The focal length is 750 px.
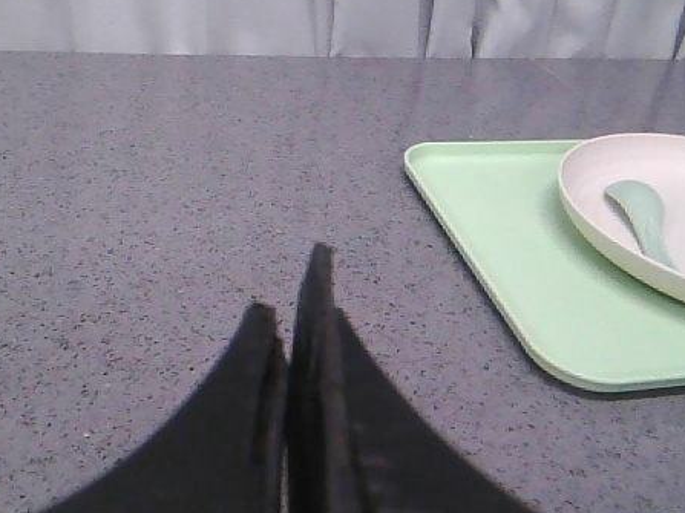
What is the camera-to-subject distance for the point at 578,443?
0.364m

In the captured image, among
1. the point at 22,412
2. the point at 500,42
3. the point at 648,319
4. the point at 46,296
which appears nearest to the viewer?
the point at 22,412

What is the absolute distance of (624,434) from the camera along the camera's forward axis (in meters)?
0.373

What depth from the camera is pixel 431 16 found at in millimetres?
784

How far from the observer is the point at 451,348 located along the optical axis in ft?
1.338

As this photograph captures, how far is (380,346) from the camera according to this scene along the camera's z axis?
40.2 cm

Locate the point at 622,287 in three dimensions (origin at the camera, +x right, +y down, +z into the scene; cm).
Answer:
(16.9, 1.8, 47.0)

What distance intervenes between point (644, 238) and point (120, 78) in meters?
0.457

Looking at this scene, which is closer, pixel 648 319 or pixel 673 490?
pixel 673 490

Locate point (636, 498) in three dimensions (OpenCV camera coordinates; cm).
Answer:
(12.5, 10.3, 34.2)

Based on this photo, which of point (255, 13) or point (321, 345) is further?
point (255, 13)

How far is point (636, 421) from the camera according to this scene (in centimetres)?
38.1

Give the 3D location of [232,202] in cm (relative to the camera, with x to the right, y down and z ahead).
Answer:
(-7.5, -3.6, 50.9)

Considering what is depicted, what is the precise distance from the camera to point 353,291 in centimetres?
44.0

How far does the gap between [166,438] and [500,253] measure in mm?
424

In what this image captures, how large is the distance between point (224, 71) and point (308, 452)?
65.8 centimetres

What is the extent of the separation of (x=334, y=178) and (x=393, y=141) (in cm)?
8.7

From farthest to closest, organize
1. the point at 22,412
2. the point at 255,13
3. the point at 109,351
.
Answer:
the point at 255,13 → the point at 109,351 → the point at 22,412

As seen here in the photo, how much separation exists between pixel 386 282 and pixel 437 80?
14.14 inches

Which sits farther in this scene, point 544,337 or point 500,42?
point 500,42

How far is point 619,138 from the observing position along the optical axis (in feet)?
1.929

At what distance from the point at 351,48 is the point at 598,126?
10.20 inches

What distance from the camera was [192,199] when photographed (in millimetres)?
507
